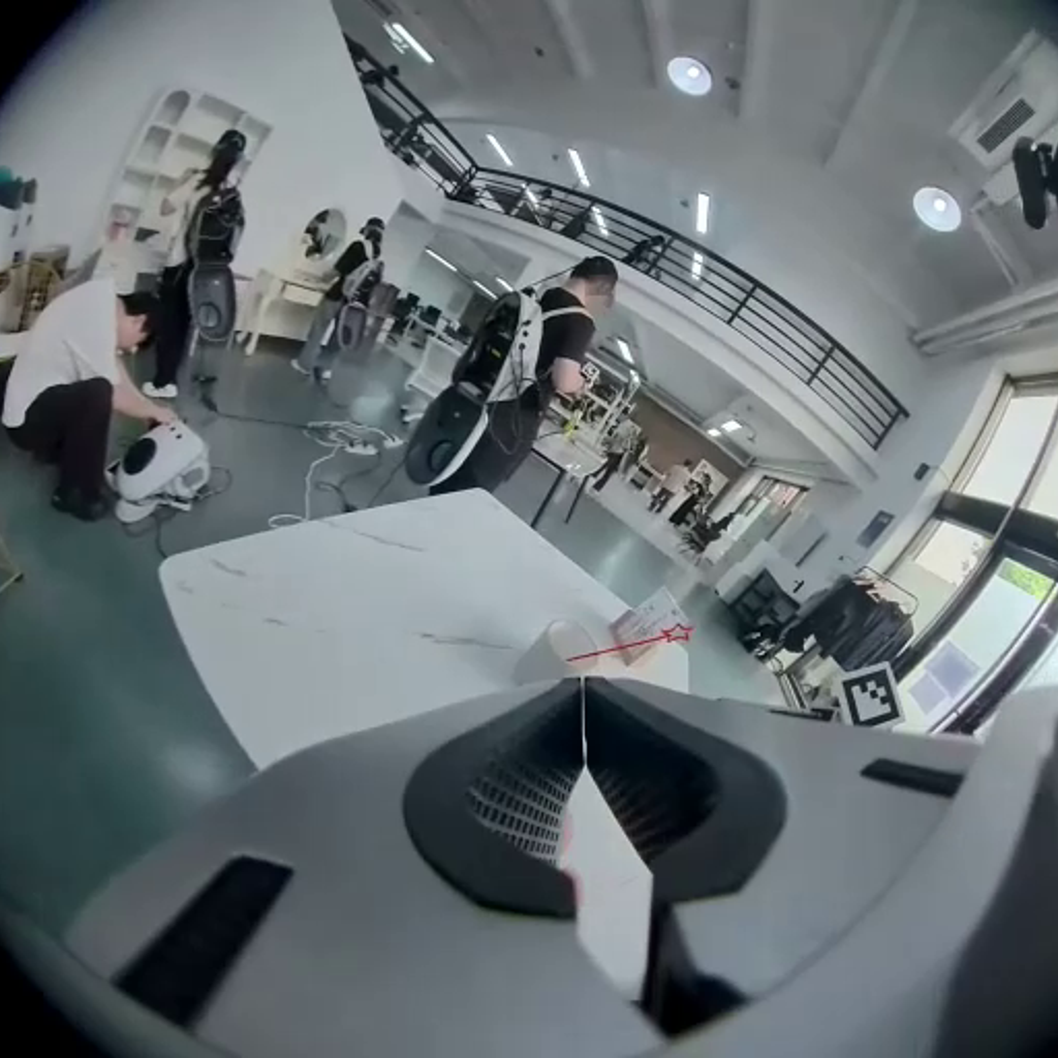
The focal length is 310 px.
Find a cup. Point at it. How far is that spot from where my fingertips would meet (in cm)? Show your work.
Where the fingertips would meet: pixel (597, 669), depth ≈ 11.0 cm
Cup: pixel (561, 641), depth ≈ 40.8 cm
Forward = object depth - fingertip depth = 40.8 - 11.0 = 29.8 cm
Right of the fingertips ≈ -2.8 cm
Down from the fingertips ≈ 10.3 cm
Straight-line distance = sqrt(forward^2 + right^2 + down^2) = sqrt(29.8^2 + (-2.8)^2 + 10.3^2) = 31.7 cm
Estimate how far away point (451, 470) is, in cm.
123.4
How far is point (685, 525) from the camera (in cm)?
486.4
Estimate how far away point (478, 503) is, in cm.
76.1
